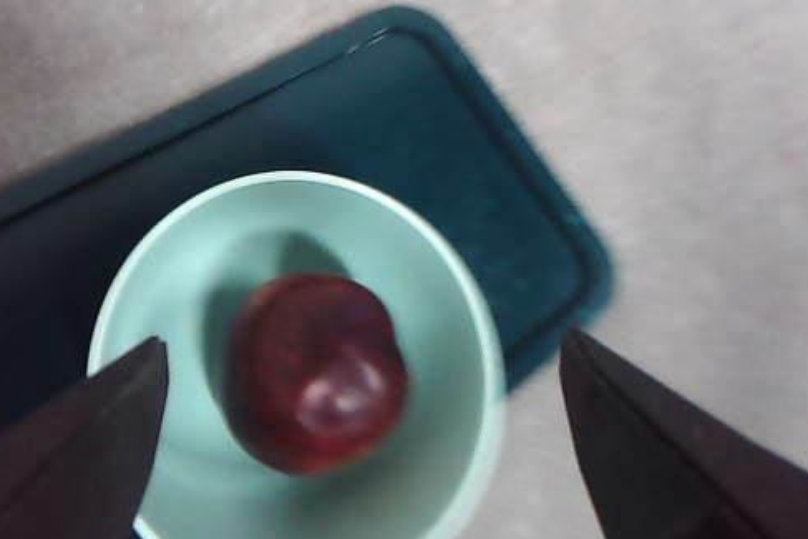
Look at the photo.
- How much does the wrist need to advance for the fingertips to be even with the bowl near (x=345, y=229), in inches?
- 5.7 inches
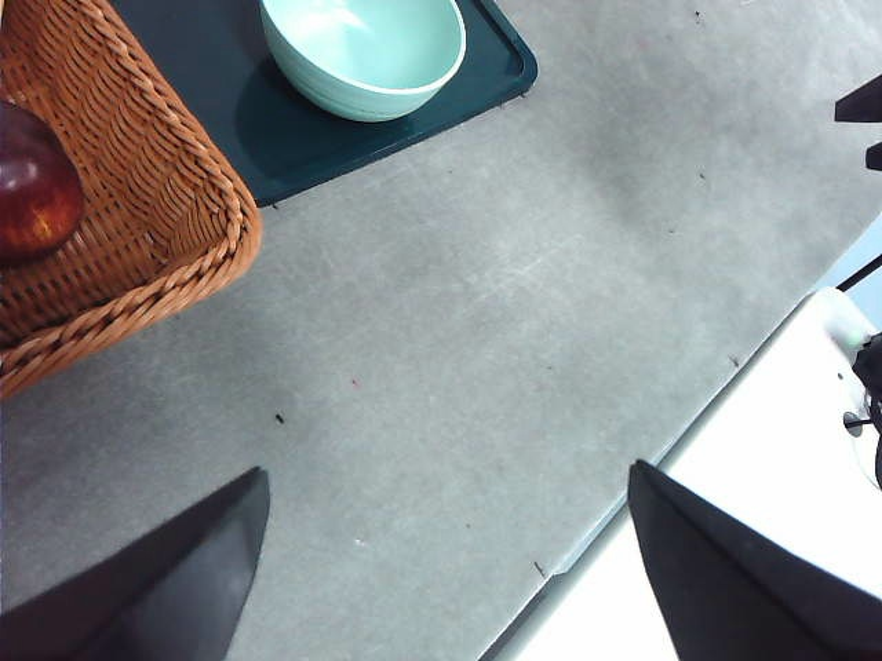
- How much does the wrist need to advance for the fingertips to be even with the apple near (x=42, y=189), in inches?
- 5.8 inches
